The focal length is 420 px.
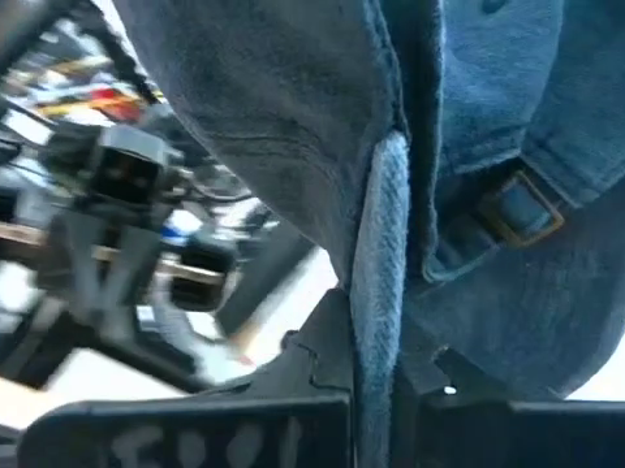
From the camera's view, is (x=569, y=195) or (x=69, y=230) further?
(x=69, y=230)

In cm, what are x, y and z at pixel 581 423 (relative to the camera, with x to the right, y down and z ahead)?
(2.4, 1.7, 3.6)

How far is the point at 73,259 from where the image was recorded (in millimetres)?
269

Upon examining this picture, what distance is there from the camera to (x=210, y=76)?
0.102 metres

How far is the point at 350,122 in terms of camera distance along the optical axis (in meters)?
0.085

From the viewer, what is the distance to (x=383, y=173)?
7.3 cm

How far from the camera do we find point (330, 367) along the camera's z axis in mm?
67

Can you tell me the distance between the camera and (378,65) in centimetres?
7.7

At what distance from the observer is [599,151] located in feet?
0.433

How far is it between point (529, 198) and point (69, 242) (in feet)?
0.859

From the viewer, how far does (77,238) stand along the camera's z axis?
0.888 feet

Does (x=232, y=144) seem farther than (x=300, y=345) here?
Yes

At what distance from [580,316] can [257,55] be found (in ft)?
0.479

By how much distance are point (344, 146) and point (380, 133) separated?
11 millimetres

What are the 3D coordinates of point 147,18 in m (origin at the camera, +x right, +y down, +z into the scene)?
(-0.040, -0.052, 0.102)

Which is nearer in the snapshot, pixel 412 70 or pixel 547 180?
pixel 412 70
